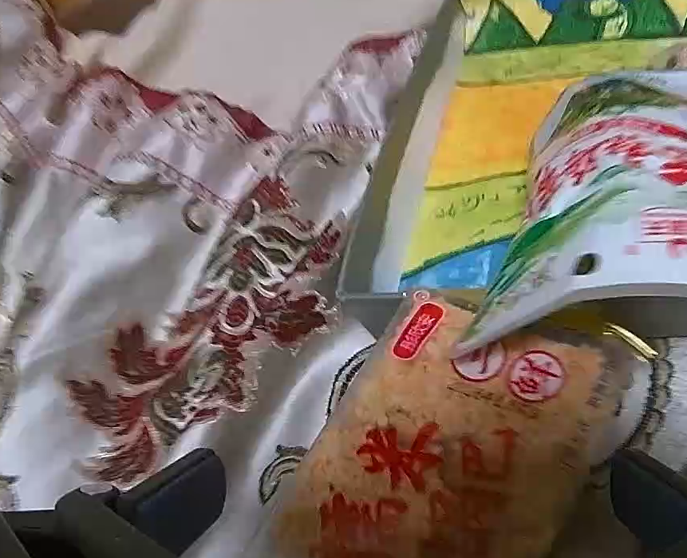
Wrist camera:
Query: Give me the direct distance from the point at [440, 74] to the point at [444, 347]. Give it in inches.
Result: 8.2 inches
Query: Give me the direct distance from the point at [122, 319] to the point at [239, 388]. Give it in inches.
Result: 4.3 inches
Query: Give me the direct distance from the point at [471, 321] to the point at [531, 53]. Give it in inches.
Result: 8.6 inches
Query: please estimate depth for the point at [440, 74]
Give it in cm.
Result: 32.6 centimeters
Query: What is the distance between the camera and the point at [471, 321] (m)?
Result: 0.169 meters
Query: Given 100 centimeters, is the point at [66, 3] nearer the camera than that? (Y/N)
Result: Y
